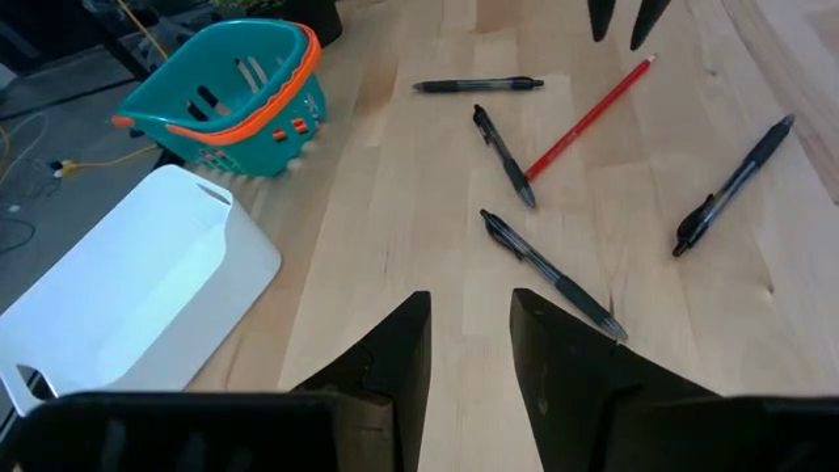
> If the white bin at column 118, row 325 had to be moved to sit on the centre marker, should it go right or left?
right
> If I pad the canvas so the white bin at column 118, row 325 ends up centred, which side needs no padding, left or right?
right
